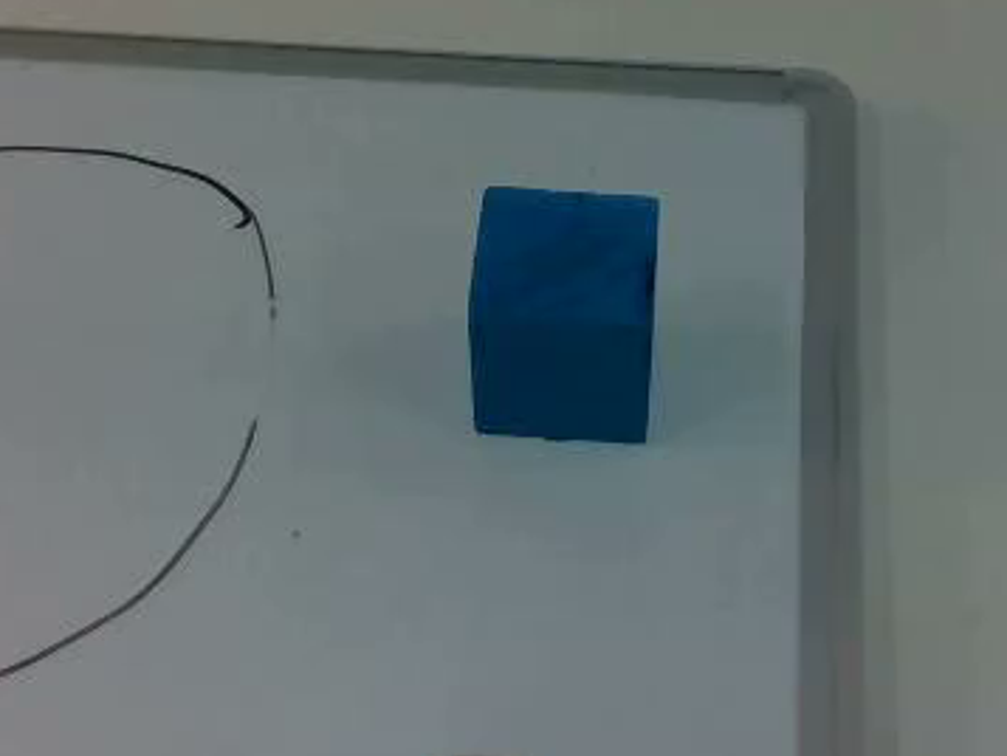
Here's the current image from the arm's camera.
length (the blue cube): 3 in
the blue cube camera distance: 17 in
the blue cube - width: 2 in
